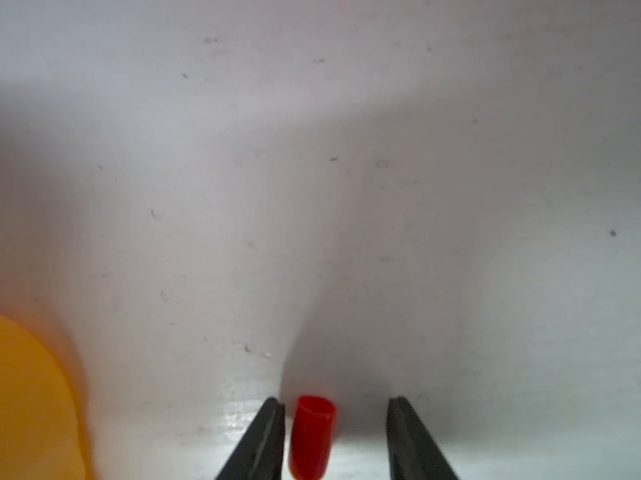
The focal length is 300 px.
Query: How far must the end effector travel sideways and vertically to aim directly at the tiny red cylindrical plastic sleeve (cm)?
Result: 0.7 centimetres to the left, 0.5 centimetres down.
